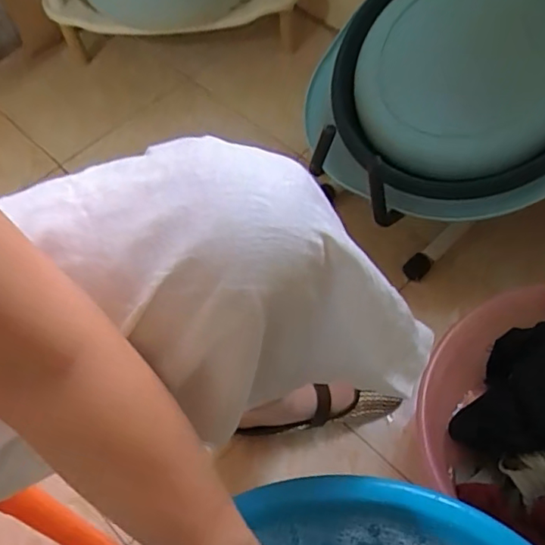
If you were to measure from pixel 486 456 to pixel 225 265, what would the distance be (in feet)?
1.673

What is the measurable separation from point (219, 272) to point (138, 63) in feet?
3.124

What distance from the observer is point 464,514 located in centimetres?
47.0

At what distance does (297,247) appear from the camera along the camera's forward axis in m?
0.287

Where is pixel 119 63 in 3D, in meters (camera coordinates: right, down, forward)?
(-0.288, -0.388, 1.113)

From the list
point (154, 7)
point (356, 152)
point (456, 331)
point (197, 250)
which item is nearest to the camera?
point (197, 250)

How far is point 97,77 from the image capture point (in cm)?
110.7

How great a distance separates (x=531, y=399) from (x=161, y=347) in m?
0.519

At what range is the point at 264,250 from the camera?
274mm

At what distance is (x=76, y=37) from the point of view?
1075 millimetres

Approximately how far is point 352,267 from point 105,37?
0.920 metres

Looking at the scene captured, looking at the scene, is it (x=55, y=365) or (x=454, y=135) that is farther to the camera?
(x=454, y=135)

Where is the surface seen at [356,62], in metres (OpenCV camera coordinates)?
(0.111, -0.270, 0.758)

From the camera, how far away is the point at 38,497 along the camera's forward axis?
53.7cm

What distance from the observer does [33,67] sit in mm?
1077

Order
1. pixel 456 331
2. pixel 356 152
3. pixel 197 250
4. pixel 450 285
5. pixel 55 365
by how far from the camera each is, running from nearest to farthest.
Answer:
1. pixel 55 365
2. pixel 197 250
3. pixel 456 331
4. pixel 356 152
5. pixel 450 285

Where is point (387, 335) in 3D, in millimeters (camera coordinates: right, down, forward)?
(80, 45, 378)

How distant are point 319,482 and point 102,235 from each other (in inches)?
12.96

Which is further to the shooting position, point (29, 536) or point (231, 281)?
point (29, 536)

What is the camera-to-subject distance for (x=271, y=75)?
1.114 metres

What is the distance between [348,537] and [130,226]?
0.378 m

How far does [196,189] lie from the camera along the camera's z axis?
27.7 cm

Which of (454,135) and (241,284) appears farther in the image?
(454,135)
